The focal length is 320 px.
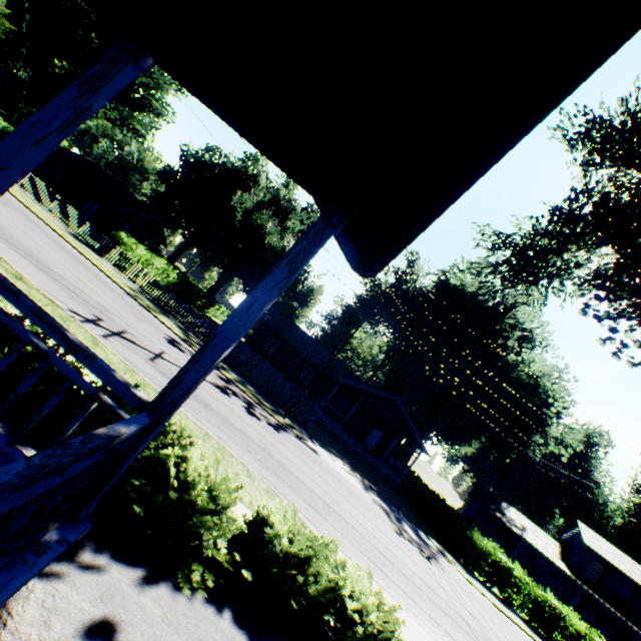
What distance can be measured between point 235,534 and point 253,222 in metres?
36.2

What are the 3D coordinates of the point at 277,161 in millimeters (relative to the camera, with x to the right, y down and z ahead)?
(-411, -1534, 3098)

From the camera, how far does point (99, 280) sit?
50.5 ft

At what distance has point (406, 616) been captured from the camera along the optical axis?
8172 mm

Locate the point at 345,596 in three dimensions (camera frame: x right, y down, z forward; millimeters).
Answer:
(400, 4500, 5227)

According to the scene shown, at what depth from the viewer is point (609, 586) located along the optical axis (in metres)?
30.8

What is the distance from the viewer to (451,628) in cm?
984

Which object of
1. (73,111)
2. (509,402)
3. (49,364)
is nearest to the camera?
(49,364)

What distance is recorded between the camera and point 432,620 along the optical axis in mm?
9250

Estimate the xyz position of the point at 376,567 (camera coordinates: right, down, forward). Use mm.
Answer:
(1661, 7378, 9578)

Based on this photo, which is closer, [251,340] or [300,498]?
[300,498]

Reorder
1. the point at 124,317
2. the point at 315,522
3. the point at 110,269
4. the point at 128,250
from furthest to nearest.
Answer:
the point at 128,250 → the point at 110,269 → the point at 124,317 → the point at 315,522

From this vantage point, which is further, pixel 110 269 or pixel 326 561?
pixel 110 269

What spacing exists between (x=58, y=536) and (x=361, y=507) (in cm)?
1464

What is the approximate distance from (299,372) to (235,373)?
49.1ft

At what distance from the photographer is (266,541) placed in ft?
17.2

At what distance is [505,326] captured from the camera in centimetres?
4716

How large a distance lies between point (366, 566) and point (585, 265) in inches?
640

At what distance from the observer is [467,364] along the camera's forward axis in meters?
50.1

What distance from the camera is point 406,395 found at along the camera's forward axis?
6412cm

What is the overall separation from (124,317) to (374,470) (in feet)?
81.0

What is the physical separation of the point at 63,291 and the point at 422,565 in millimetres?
17450

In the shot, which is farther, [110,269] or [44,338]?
[110,269]
